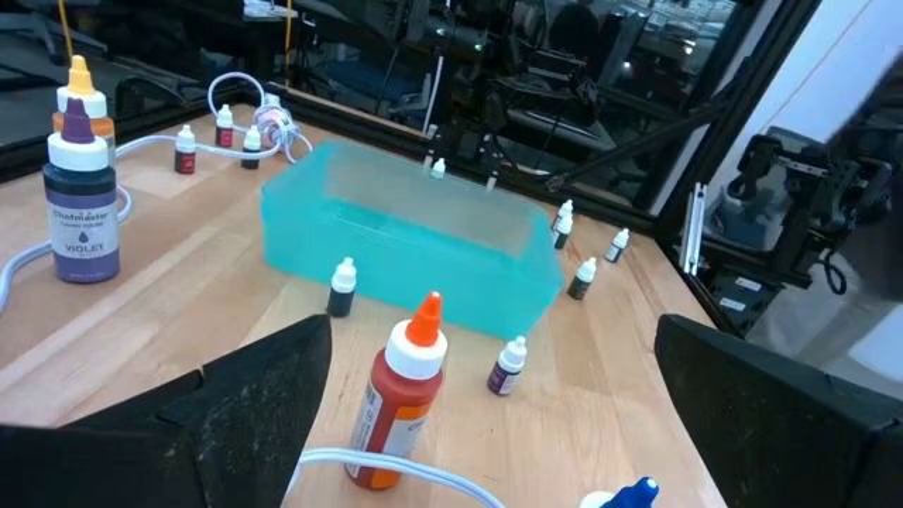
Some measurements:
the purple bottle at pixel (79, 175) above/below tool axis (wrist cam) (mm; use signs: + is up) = +10
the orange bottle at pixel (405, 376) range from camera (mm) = 209
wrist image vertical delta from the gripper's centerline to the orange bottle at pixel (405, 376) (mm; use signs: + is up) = -66
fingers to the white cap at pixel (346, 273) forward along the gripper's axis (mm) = 221
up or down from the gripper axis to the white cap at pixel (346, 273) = down
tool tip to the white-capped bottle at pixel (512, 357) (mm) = 223
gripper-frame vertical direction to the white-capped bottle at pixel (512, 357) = down
